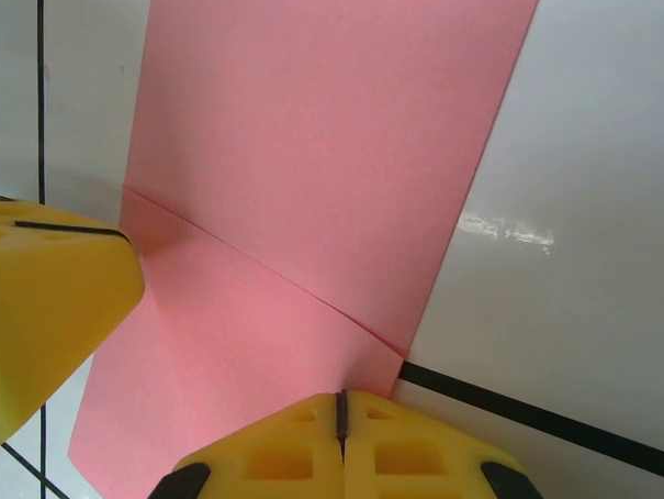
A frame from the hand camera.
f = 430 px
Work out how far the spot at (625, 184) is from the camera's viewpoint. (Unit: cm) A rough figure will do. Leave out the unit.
7

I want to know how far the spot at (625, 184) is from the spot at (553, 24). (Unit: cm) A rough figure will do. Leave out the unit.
3

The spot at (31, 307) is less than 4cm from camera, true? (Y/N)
N.

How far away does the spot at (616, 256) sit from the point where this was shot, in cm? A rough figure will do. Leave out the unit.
7

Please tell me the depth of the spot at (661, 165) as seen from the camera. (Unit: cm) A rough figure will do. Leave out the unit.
6

